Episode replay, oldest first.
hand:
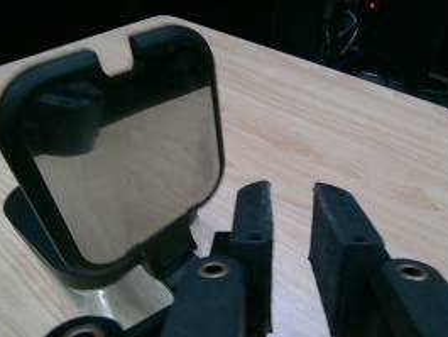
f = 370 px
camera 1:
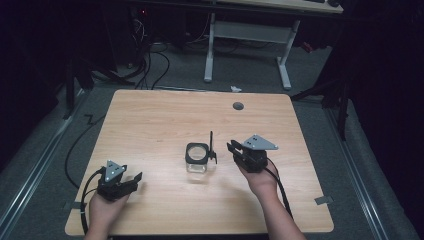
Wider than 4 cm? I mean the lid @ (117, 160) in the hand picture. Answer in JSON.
{"estimate": true}
